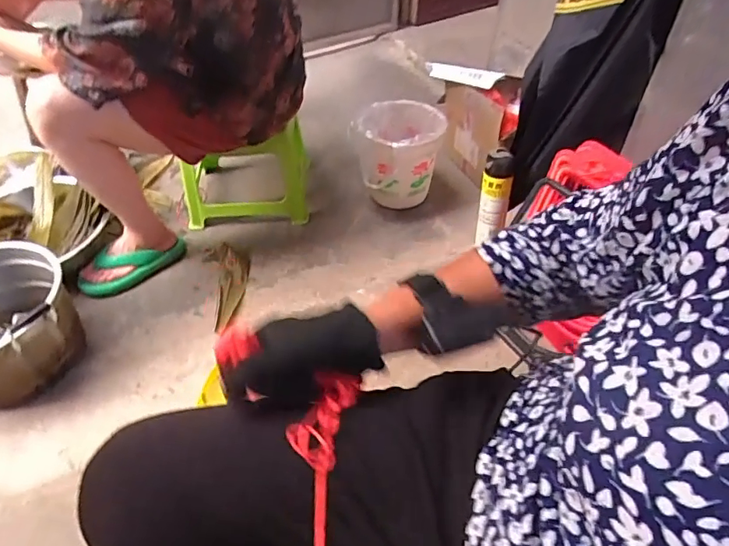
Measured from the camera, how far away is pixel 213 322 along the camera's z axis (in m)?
1.144

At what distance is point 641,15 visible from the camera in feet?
2.915

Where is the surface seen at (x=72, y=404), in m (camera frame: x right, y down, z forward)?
(-0.597, 0.270, 0.996)

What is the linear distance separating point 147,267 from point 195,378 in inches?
15.09

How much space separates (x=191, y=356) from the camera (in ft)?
3.516

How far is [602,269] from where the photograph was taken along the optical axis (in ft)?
1.214

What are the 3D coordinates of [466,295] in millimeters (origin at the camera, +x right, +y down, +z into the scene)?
(84, 19, 420)

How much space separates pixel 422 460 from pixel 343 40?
177.8cm

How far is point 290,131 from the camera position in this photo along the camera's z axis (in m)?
1.464

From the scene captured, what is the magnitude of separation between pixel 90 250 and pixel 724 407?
1.334m

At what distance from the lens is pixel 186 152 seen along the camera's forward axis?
1.081 m

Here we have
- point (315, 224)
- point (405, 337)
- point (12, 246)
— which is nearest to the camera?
point (405, 337)

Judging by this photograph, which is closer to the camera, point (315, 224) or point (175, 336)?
point (175, 336)

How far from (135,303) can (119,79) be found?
524 mm

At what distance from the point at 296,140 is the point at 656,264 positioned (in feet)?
4.288

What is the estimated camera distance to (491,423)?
0.395 m

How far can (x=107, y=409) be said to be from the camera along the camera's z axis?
980 mm

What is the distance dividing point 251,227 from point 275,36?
51.2 centimetres

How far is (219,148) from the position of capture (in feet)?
3.575

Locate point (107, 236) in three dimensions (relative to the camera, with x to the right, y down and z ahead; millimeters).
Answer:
(-726, -104, 1380)

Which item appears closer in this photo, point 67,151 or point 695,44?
point 695,44

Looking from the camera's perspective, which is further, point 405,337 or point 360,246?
point 360,246

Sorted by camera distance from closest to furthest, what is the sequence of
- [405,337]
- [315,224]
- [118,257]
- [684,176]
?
[684,176], [405,337], [118,257], [315,224]
